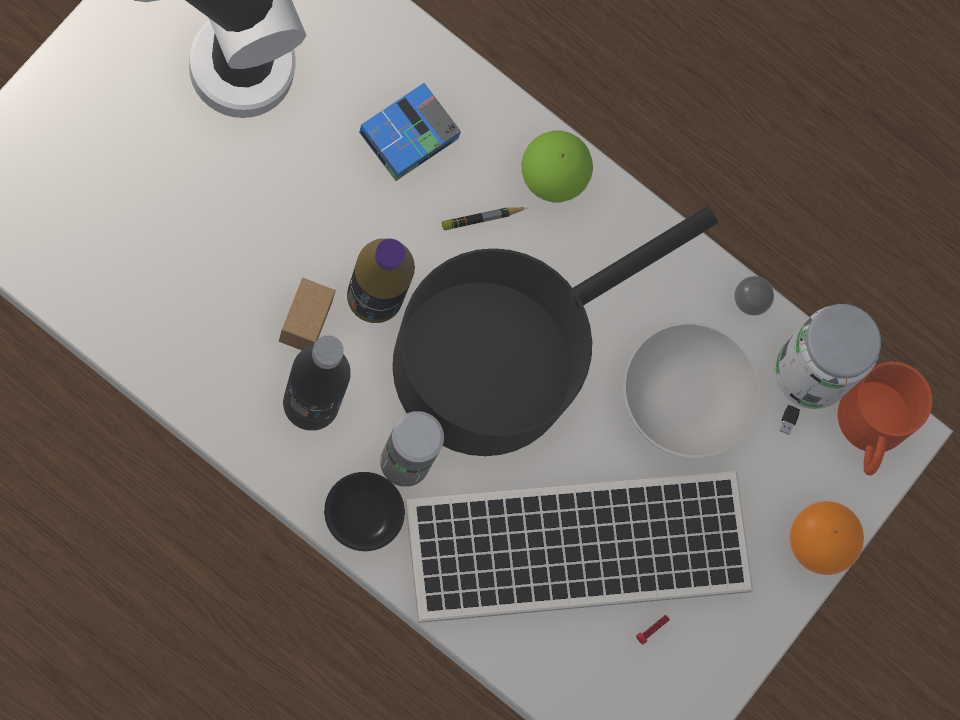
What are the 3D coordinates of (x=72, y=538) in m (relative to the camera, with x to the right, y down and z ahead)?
(-0.553, 0.242, 3.838)

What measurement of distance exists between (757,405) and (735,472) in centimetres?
7.6

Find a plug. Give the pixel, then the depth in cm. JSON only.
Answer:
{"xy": [789, 419], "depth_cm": 305.2}

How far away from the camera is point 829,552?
9.718 ft

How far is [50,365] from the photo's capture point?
389.1 cm

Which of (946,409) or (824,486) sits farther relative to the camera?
(946,409)

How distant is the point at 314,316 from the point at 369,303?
6.0cm

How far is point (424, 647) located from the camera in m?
3.865

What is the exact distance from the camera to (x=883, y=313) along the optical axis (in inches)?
160.16

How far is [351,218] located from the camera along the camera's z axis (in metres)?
3.052

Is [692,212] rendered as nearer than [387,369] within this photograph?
No

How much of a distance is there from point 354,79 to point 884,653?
131.9cm

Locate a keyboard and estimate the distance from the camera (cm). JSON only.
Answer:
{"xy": [577, 546], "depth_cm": 298.0}

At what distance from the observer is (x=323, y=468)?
2.982 metres

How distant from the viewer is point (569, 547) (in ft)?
9.772

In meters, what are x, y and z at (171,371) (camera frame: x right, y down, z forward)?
(-0.326, 0.012, 2.986)

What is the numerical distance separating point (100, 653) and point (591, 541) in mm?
1055

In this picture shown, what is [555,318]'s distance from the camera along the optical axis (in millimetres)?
3039
